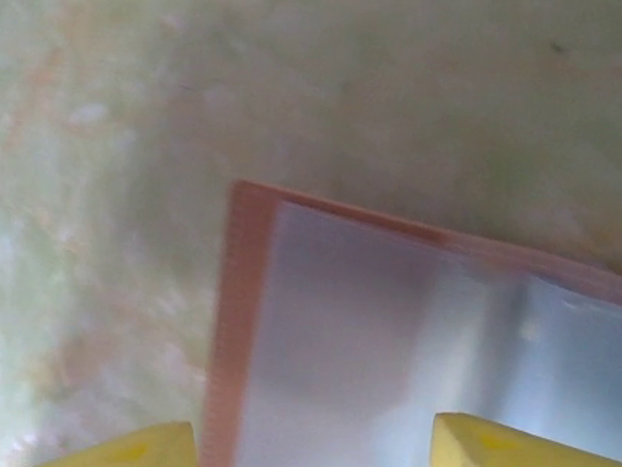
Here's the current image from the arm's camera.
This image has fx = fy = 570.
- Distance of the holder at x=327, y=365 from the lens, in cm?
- 14.1 centimeters.
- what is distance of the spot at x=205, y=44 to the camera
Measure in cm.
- 18.3 centimeters.
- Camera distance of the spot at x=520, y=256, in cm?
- 12.2 centimeters.
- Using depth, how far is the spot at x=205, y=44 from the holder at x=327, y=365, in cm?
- 11.0 centimeters.
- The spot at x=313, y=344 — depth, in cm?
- 14.2 centimeters.
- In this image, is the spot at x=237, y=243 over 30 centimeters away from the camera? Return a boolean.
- False
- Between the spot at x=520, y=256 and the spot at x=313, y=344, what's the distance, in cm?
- 5.4 centimeters.
